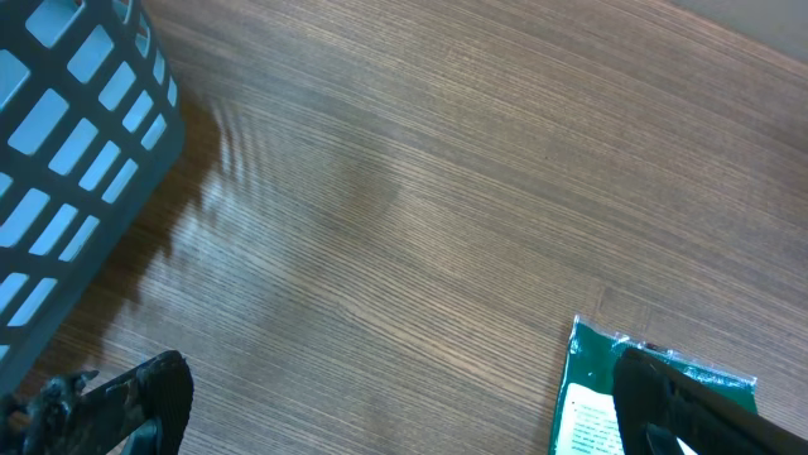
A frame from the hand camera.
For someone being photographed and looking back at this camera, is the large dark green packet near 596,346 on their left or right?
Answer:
Left.
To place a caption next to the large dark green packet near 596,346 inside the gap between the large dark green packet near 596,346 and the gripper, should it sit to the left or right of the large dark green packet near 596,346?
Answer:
Left.
